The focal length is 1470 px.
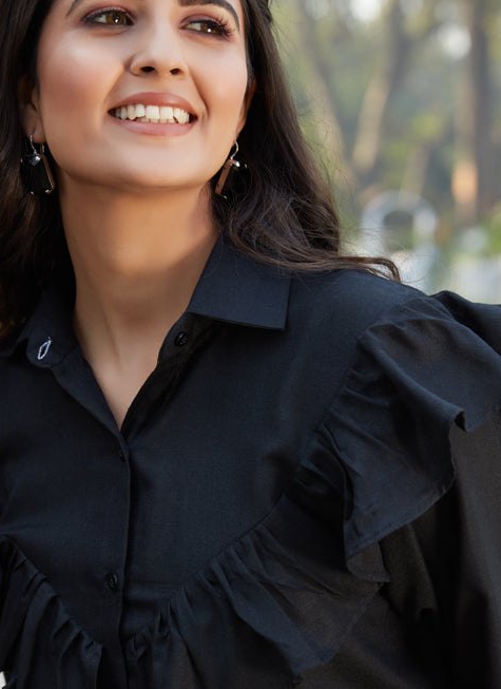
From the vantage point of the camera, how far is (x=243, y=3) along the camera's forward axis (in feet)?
5.06

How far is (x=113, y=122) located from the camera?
1.43 metres

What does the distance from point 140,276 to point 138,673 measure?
0.41m

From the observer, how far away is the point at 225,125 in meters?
1.47

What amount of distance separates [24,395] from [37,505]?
0.49 feet

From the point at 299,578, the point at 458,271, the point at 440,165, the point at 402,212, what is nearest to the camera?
the point at 299,578

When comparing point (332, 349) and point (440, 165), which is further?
point (440, 165)

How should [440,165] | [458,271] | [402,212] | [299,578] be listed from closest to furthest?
[299,578]
[458,271]
[402,212]
[440,165]

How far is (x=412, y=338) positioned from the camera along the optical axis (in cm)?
134

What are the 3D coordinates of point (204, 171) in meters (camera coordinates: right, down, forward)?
(-0.05, -0.17, 1.46)

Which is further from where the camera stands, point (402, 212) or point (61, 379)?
point (402, 212)

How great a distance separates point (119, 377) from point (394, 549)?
356 millimetres

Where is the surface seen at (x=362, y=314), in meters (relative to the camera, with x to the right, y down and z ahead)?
(0.10, -0.03, 1.37)

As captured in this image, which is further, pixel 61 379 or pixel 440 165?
pixel 440 165

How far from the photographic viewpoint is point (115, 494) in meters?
1.41

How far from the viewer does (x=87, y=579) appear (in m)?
1.40

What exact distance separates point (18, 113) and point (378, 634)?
691mm

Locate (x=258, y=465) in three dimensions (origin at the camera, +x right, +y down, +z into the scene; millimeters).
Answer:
(8, 110, 1335)

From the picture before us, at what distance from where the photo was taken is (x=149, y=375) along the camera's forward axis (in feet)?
4.81

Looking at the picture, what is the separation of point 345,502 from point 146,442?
0.74 ft

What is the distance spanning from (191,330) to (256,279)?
82mm

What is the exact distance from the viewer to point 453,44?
3766cm

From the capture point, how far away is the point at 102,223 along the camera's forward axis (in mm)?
1487
